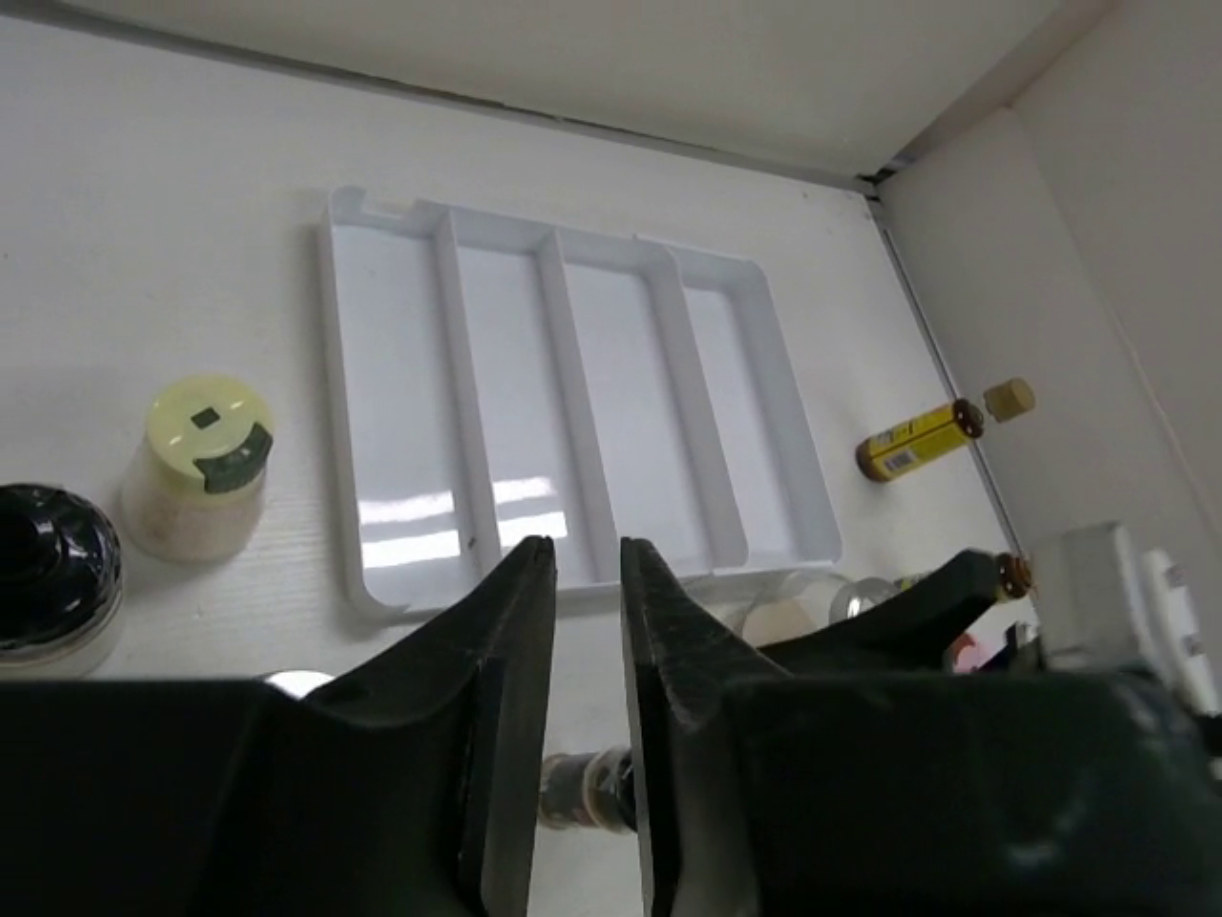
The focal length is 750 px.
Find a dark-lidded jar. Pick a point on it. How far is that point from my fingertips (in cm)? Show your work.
Where the fingertips would meet: at (587, 550), depth ≈ 14.9 cm
Dark-lidded jar: at (39, 564), depth ≈ 24.3 cm
Ahead = object depth - fingertip depth = 24.3 - 14.9 = 9.4 cm
Right of the fingertips ≈ -18.4 cm
Down from the fingertips ≈ 1.5 cm
Total distance = √(ahead² + right² + down²) = √(9.4² + (-18.4)² + 1.5²) = 20.7 cm
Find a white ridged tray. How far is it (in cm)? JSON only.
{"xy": [497, 381], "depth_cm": 50.1}
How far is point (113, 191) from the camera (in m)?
0.414
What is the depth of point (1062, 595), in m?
0.197
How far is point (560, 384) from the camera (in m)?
0.527
